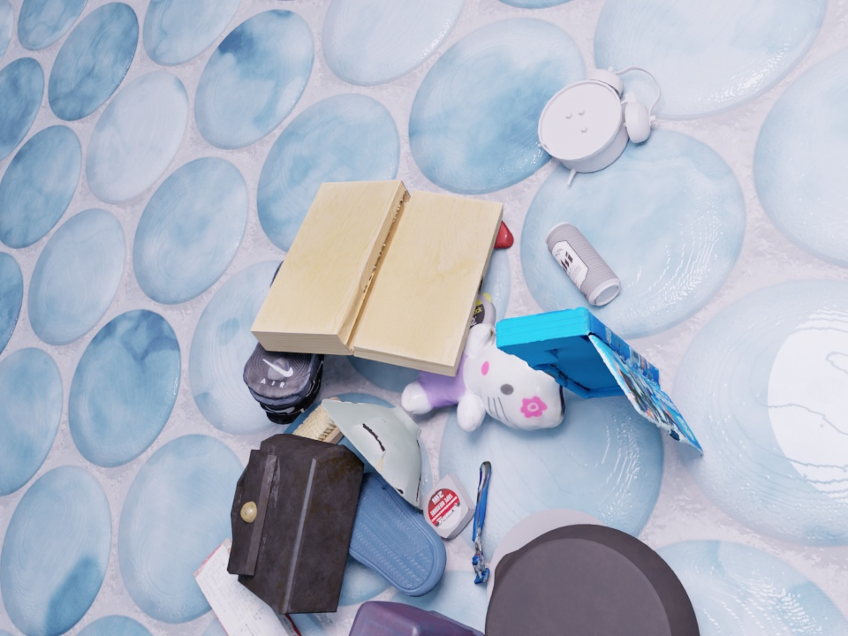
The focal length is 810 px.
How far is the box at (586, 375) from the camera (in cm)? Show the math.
Opposite edges: (496, 323), (701, 447)
True size parallel to the image plane ≈ 23.5 cm
Size in pixels = √((701 − 496)² + (447 − 323)²) = 240 px
Distance from the camera = focal length × true size ÷ size in pixels = 810 × 23.5 ÷ 240 = 79.3 cm
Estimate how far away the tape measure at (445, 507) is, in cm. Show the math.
Opposite edges: (430, 525), (465, 489)
True size parallel to the image plane ≈ 6.1 cm
Size in pixels = √((465 − 430)² + (525 − 489)²) = 50 px
Distance from the camera = focal length × true size ÷ size in pixels = 810 × 6.1 ÷ 50 = 98.8 cm
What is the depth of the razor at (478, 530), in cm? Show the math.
Opposite edges: (483, 461), (480, 584)
True size parallel to the image plane ≈ 14.3 cm
Size in pixels = √((483 − 480)² + (584 − 461)²) = 123 px
Distance from the camera = focal length × true size ÷ size in pixels = 810 × 14.3 ÷ 123 = 94.2 cm
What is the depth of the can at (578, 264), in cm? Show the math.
Opposite edges: (553, 227), (611, 301)
True size parallel to the image plane ≈ 11.1 cm
Size in pixels = √((611 − 553)² + (301 − 227)²) = 94 px
Distance from the camera = focal length × true size ÷ size in pixels = 810 × 11.1 ÷ 94 = 95.6 cm
